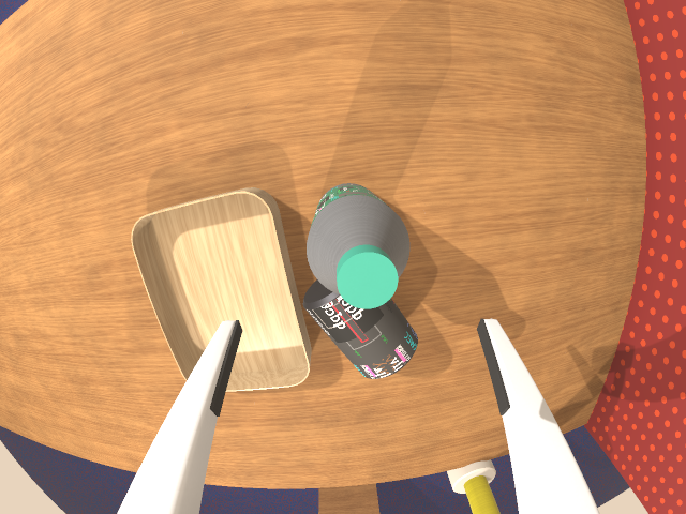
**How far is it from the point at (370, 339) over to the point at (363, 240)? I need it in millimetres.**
144

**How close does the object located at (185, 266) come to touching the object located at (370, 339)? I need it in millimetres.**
10

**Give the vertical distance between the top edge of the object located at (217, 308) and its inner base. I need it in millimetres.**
36

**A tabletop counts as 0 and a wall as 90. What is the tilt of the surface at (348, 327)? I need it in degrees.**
9

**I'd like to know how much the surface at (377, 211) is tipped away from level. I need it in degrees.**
60

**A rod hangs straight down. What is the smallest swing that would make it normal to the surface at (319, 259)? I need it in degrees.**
60

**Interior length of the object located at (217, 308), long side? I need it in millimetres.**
221

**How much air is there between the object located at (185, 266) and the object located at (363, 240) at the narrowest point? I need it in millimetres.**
35

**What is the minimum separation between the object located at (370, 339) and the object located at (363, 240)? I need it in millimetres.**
3

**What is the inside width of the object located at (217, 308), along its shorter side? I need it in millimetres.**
159

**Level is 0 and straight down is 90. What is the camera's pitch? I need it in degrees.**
72

